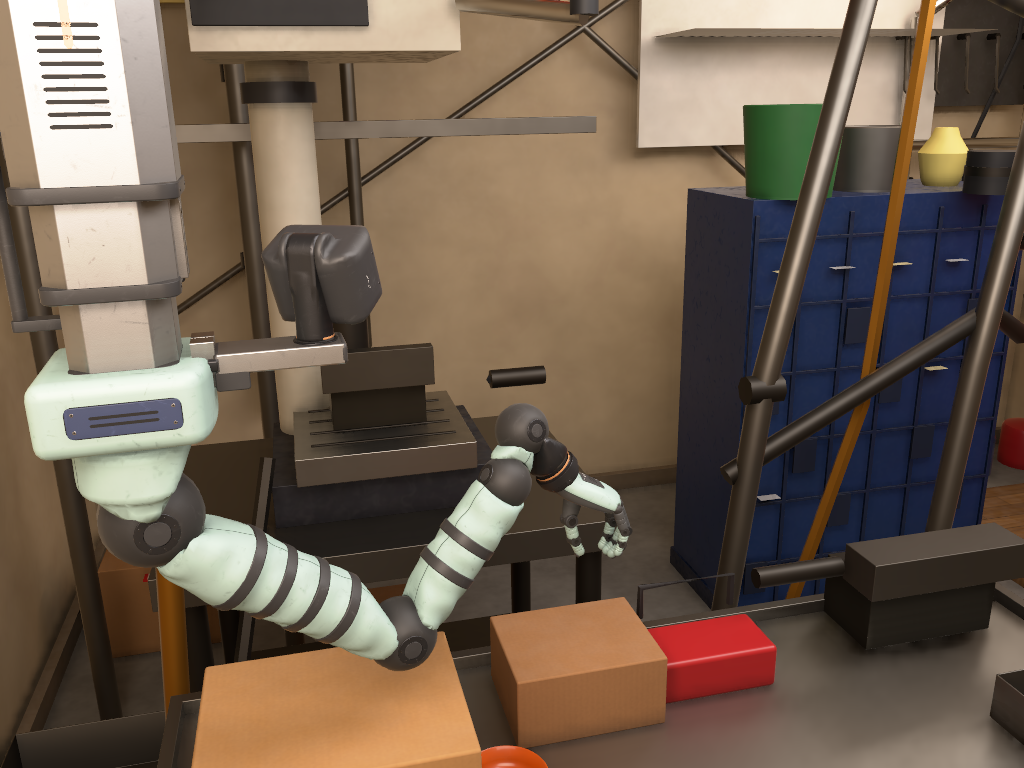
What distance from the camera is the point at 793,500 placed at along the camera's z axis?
10.902 ft

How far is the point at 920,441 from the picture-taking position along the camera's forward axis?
337.7cm

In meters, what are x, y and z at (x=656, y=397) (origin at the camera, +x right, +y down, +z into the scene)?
(0.760, 0.071, 4.667)

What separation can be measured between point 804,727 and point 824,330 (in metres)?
1.84

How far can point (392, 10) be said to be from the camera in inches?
75.17

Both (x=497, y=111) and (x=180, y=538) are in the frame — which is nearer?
(x=180, y=538)

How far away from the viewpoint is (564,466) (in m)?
1.25

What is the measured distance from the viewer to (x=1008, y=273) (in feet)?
8.08

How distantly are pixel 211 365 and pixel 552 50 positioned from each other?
10.857 ft

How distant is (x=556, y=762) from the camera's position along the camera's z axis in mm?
1541

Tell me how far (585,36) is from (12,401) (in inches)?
111.00

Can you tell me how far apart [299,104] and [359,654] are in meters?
1.54

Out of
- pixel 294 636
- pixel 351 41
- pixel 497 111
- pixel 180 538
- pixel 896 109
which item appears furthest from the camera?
pixel 896 109

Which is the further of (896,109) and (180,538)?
(896,109)

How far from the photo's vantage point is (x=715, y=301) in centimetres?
329.0

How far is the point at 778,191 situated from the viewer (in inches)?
116.13

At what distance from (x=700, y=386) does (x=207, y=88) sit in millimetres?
2393

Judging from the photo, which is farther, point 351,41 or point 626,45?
point 626,45

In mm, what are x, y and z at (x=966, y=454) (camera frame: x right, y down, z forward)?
(1319, 205, 2577)

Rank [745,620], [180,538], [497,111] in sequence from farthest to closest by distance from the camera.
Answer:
[497,111], [745,620], [180,538]

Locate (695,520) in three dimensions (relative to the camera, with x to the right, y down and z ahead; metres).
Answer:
(0.752, 0.559, 3.638)

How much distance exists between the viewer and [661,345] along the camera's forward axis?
4.59 m

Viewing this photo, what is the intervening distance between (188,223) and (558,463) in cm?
312.4
